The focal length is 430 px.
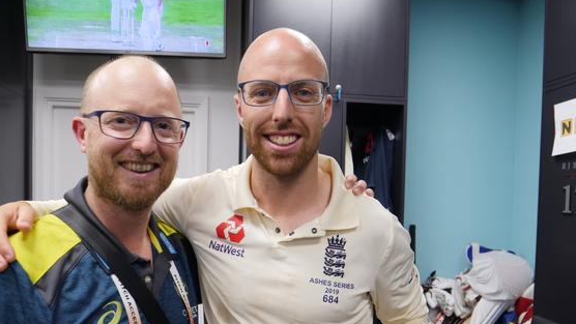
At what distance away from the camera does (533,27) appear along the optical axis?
12.0ft

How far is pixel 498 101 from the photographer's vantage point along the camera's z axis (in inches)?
149

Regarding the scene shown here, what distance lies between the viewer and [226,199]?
1.21m

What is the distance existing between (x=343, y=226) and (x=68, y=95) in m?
2.51

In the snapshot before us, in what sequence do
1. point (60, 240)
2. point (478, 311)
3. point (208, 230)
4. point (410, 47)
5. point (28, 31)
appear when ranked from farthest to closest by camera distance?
point (410, 47), point (478, 311), point (28, 31), point (208, 230), point (60, 240)

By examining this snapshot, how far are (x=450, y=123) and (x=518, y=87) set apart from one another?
2.29 feet

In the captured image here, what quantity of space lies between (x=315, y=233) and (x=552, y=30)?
1.77 metres

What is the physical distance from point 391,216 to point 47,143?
2.58 m

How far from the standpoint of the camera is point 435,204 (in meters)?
3.70

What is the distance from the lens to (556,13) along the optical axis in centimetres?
210

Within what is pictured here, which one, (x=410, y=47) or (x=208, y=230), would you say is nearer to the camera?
(x=208, y=230)

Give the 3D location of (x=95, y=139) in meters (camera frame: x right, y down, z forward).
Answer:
(-0.44, -0.05, 0.96)

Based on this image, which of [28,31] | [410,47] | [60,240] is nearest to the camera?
[60,240]

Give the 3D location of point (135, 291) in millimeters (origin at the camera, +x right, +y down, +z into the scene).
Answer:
(-329, 278, 919)

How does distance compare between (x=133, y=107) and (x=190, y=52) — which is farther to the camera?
(x=190, y=52)

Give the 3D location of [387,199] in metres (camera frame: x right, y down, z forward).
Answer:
(0.66, 0.25, 2.88)

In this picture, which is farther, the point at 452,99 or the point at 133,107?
the point at 452,99

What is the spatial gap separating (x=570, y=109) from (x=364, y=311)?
1504 mm

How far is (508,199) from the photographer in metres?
3.81

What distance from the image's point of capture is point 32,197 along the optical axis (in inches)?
116

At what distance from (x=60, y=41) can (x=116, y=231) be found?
82.0 inches

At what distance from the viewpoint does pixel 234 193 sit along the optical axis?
1217 millimetres

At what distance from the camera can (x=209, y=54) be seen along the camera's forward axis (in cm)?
276
